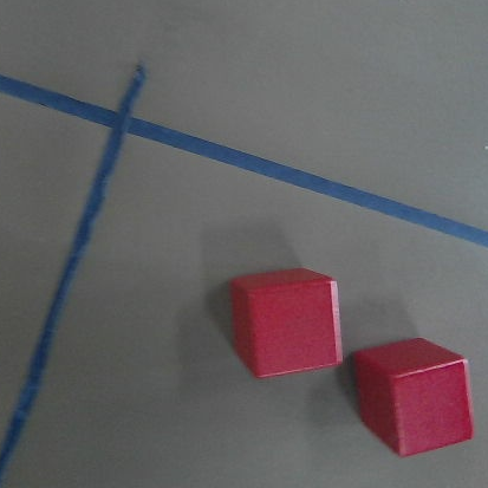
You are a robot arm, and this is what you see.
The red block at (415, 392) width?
0.065 m.
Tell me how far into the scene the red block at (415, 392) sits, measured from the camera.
0.317 m.
